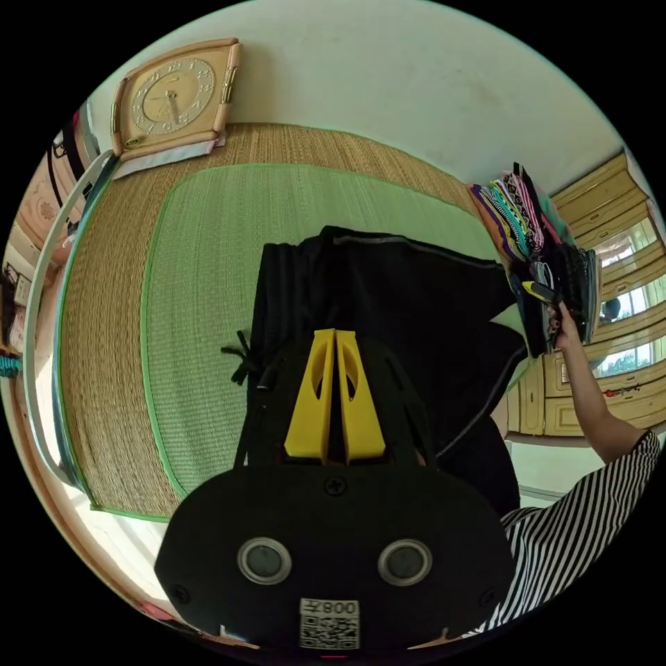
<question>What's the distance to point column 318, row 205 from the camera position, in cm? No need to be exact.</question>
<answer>37</answer>
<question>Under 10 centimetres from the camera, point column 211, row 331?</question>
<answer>no</answer>
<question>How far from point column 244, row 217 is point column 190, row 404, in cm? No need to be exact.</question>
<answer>34</answer>
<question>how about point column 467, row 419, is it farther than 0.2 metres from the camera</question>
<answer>yes</answer>
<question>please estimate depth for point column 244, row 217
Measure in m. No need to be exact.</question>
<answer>0.31</answer>
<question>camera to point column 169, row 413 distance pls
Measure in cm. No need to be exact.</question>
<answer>22</answer>
